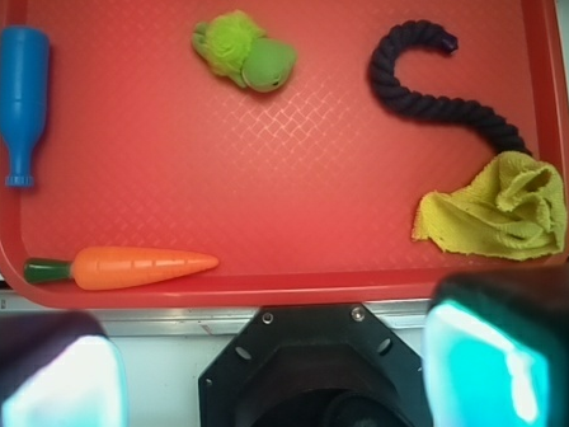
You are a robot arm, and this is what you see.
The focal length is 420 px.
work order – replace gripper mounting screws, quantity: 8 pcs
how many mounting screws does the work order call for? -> 8 pcs
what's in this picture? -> a gripper's view of a red tray holding a blue bottle, a green plush toy, a dark twisted rope, a yellow cloth and a toy carrot.
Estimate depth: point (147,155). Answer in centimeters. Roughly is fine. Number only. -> 30
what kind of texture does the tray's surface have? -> a fine crisscross pattern
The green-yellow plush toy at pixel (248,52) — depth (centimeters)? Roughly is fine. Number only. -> 28
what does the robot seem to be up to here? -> probably picking up objects
